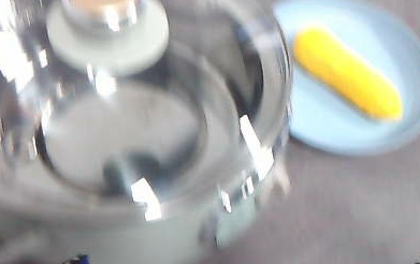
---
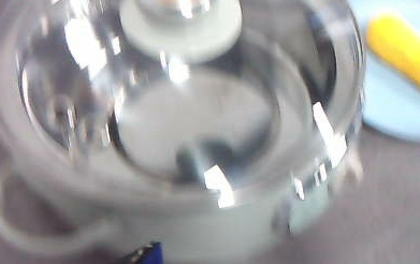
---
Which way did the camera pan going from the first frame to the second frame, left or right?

Left.

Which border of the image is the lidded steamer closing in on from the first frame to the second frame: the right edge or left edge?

Right edge.

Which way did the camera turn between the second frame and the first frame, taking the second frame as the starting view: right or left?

Right.

